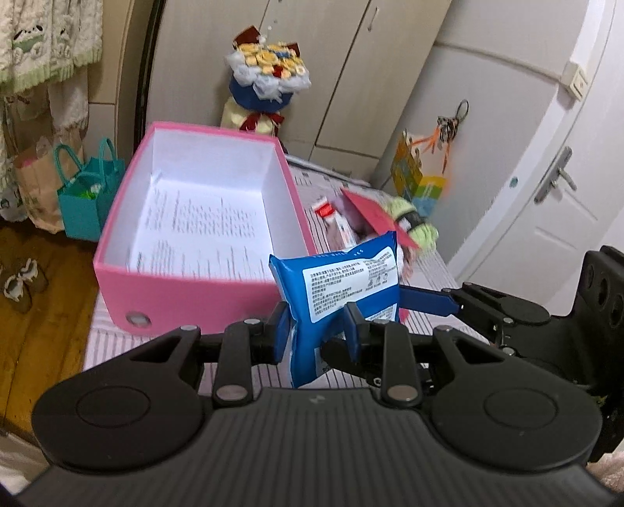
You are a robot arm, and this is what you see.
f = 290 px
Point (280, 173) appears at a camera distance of 40.8 centimetres.
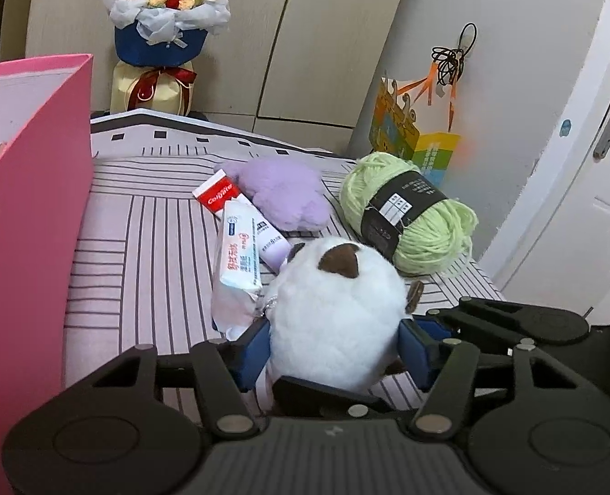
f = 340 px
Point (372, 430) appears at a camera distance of 5.6 centimetres.
